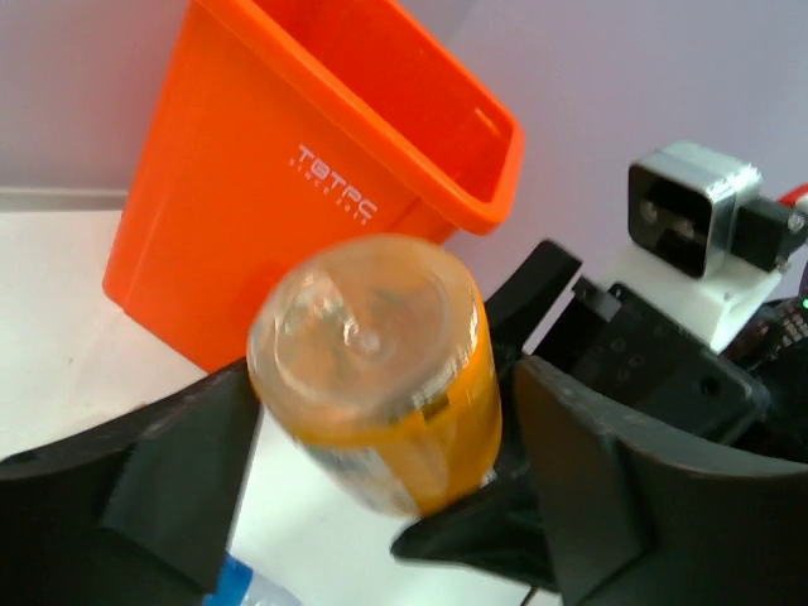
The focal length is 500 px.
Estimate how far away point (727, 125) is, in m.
0.620
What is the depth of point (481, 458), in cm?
15.1
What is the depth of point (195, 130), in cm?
39.1
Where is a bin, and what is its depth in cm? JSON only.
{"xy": [316, 125], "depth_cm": 35.6}
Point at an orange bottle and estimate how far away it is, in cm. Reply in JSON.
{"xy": [371, 360], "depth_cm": 12.6}
